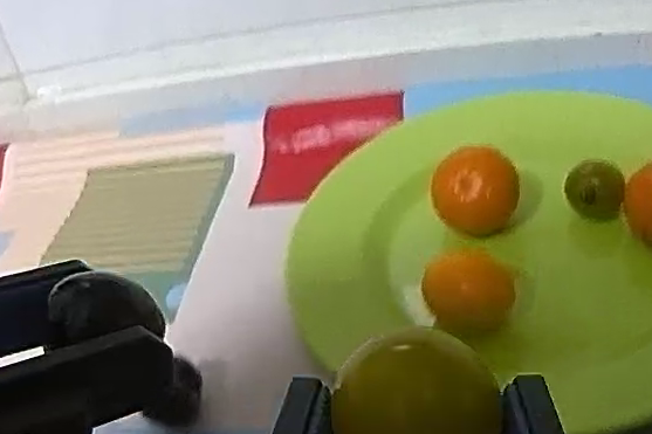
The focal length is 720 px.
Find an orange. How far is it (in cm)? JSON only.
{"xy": [473, 183], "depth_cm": 31.5}
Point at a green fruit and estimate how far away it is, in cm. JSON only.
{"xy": [414, 399], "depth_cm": 10.9}
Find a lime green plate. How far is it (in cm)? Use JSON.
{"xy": [629, 330], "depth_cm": 27.3}
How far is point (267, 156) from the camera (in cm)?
41.5
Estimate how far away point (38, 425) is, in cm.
10.8
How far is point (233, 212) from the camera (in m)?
0.383
